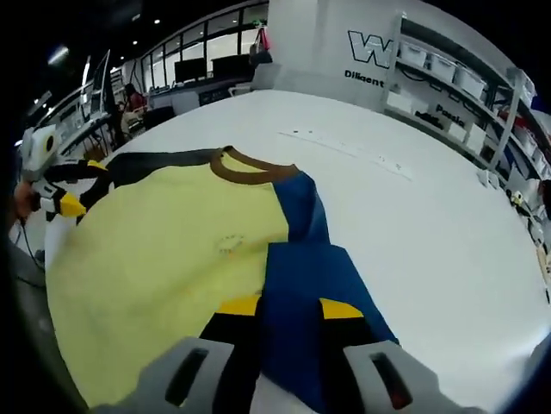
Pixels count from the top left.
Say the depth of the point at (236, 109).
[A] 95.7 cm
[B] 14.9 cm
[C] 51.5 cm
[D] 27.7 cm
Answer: C
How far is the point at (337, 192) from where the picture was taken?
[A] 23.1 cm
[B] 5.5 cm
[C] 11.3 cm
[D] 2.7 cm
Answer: A
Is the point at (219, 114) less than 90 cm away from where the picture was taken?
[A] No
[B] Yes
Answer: B
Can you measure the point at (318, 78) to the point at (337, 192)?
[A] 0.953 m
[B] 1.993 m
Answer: A
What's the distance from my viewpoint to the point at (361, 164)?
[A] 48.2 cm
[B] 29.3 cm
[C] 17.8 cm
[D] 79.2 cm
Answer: B
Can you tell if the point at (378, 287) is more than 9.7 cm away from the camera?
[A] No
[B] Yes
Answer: B
